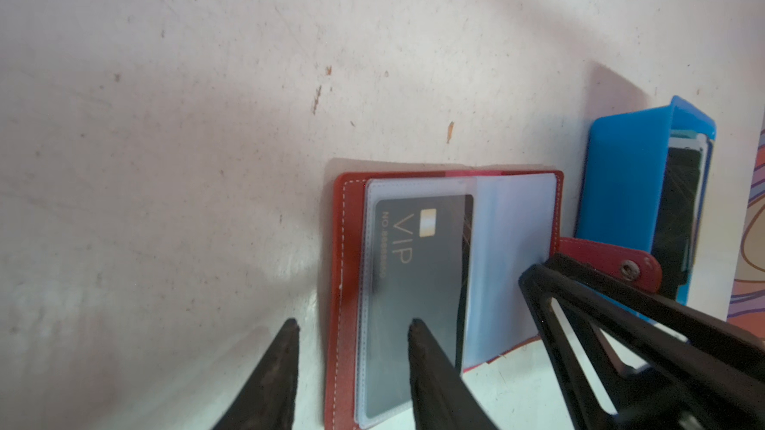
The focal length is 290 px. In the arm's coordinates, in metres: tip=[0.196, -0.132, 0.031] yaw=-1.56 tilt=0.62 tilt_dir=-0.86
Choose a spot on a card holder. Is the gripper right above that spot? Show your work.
Card holder: at (341, 277)
Going straight down, the gripper lands at: (330, 315)
Gap right in the image ≈ 0.004 m
Gap up in the image ≈ 0.013 m
Image right, in the arm's axes = (cos(yaw), sin(yaw)) = (cos(-1.56), sin(-1.56)) = (0.011, -1.000)
Image up, in the arm's axes = (-sin(yaw), cos(yaw)) = (1.000, 0.011)
Move = gap right × image right + gap up × image up = 0.004 × (0.011, -1.000) + 0.013 × (1.000, 0.011) = (0.013, -0.004) m
Target = tip + move = (0.196, -0.132) + (0.013, -0.004) = (0.209, -0.136) m
Length of the move = √(0.013² + (-0.004)²) = 0.014 m
Lined up (within 0.02 m)? 0.014 < 0.02, so yes
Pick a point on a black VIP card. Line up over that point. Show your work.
Black VIP card: at (421, 260)
Going straight down, the gripper lands at: (330, 315)
Gap right in the image ≈ 0.040 m
Gap up in the image ≈ 0.014 m
Image right, in the arm's axes = (cos(yaw), sin(yaw)) = (cos(-1.56), sin(-1.56)) = (0.011, -1.000)
Image up, in the arm's axes = (-sin(yaw), cos(yaw)) = (1.000, 0.011)
Move = gap right × image right + gap up × image up = 0.040 × (0.011, -1.000) + 0.014 × (1.000, 0.011) = (0.014, -0.040) m
Target = tip + move = (0.196, -0.132) + (0.014, -0.040) = (0.210, -0.172) m
Length of the move = √(0.014² + (-0.040)²) = 0.042 m
Lined up before the move (within 0.02 m)? 0.042 ≥ 0.02, so no
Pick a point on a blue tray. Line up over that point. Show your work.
Blue tray: at (627, 188)
Going straight down, the gripper lands at: (330, 315)
Gap right in the image ≈ 0.184 m
Gap up in the image ≈ 0.036 m
Image right, in the arm's axes = (cos(yaw), sin(yaw)) = (cos(-1.56), sin(-1.56)) = (0.011, -1.000)
Image up, in the arm's axes = (-sin(yaw), cos(yaw)) = (1.000, 0.011)
Move = gap right × image right + gap up × image up = 0.184 × (0.011, -1.000) + 0.036 × (1.000, 0.011) = (0.038, -0.184) m
Target = tip + move = (0.196, -0.132) + (0.038, -0.184) = (0.234, -0.316) m
Length of the move = √(0.038² + (-0.184)²) = 0.188 m
Lined up before the move (within 0.02 m)? 0.188 ≥ 0.02, so no
